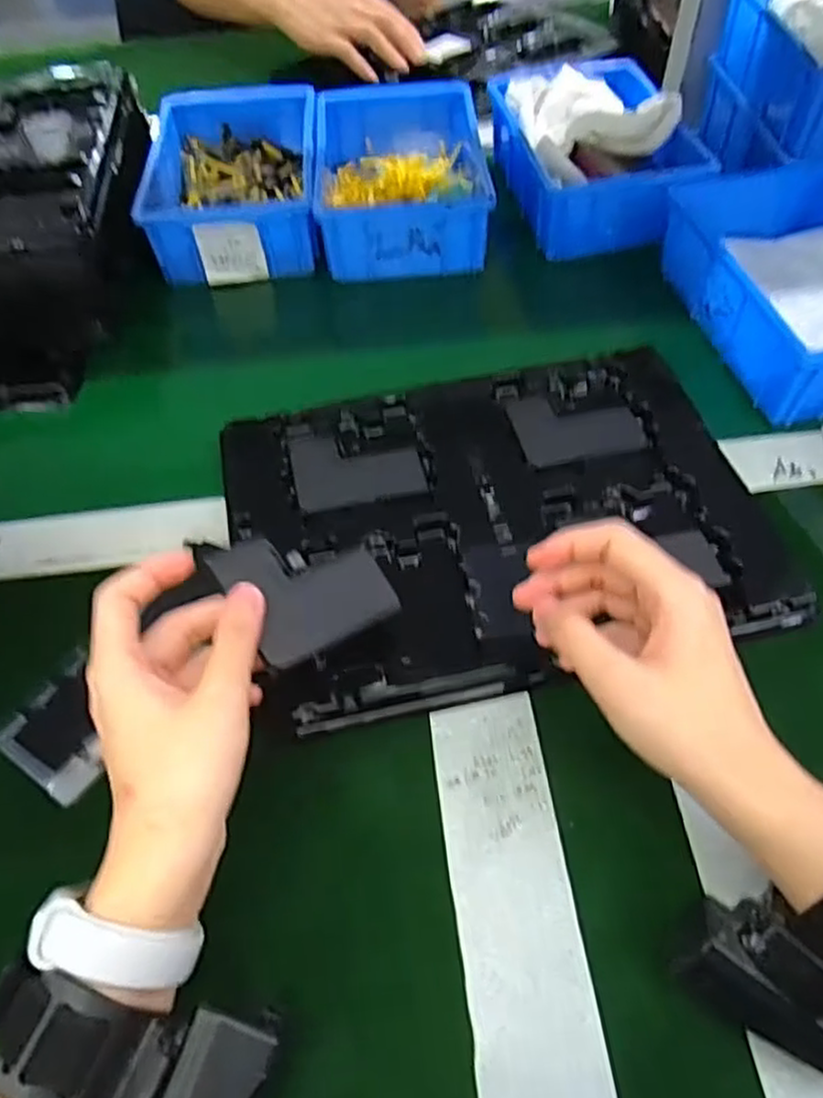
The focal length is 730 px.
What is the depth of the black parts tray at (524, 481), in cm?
42.9
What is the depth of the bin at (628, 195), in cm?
61.9
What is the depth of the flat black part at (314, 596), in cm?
35.2
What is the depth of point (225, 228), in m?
0.614
